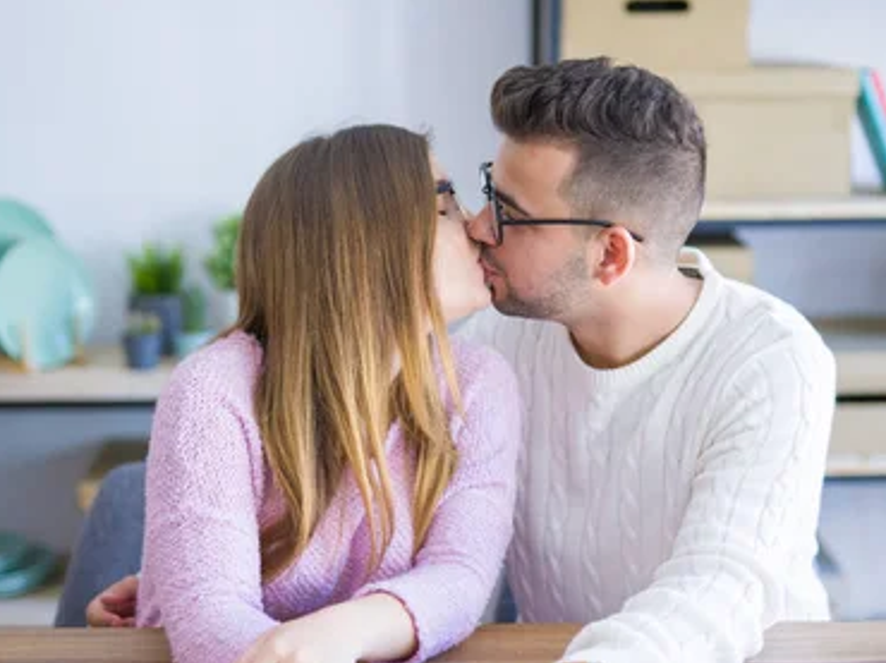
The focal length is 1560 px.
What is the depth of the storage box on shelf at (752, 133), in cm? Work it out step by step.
Edge pixels: (667, 77), (858, 77)
Physical size ≈ 34.4 cm
Apparent size = 858 - 667 = 191 px
Depth = focal length × physical size / apparent size = 1560 × 34.4 / 191 = 281.0 cm
